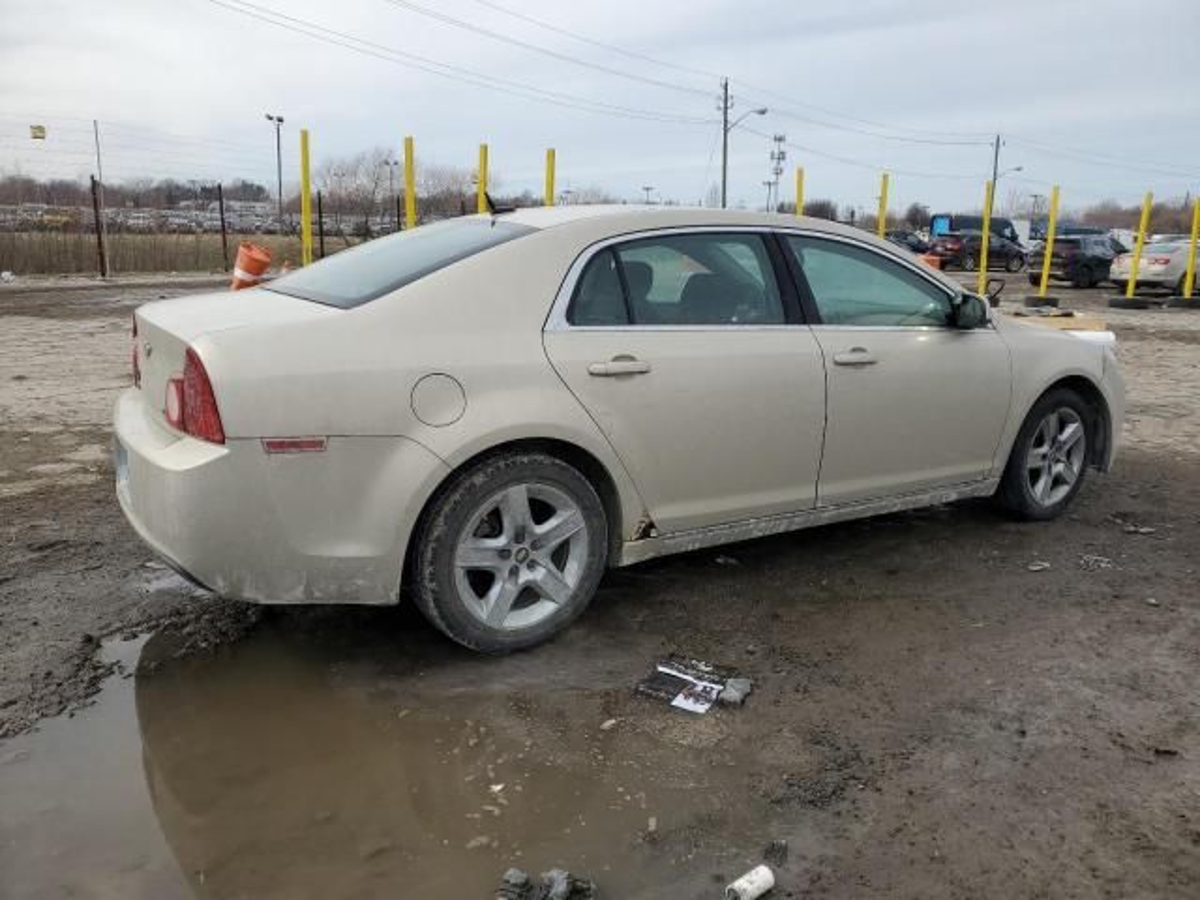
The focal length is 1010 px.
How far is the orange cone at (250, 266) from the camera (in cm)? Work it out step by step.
Endpoints: (250, 241), (250, 287)
Real size ≈ 26.2 cm
Size in the image = 287 − 241 = 46 px
Depth = focal length × real size ÷ size in the image = 1010 × 26.2 ÷ 46 = 575.3 cm
